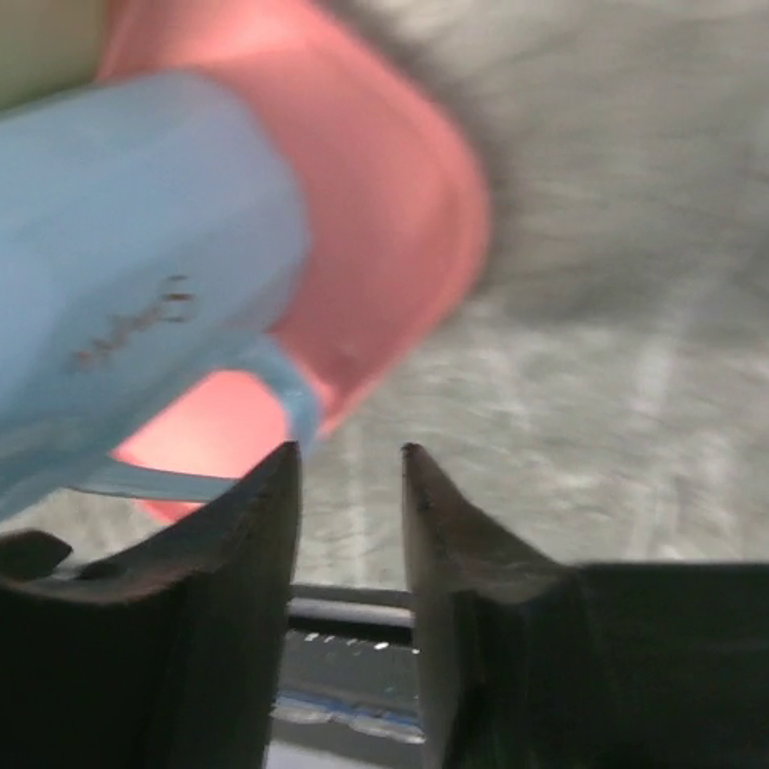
1. Compared to the handle at (x=116, y=479), does the pink tray at (x=398, y=201) lie to the left or the right in this wrist-camera image?
a) right
b) left
a) right
2. The pink tray at (x=398, y=201) is the goal: which vertical direction on screen gets the handle at (x=116, y=479) there?
a) down
b) up
b) up
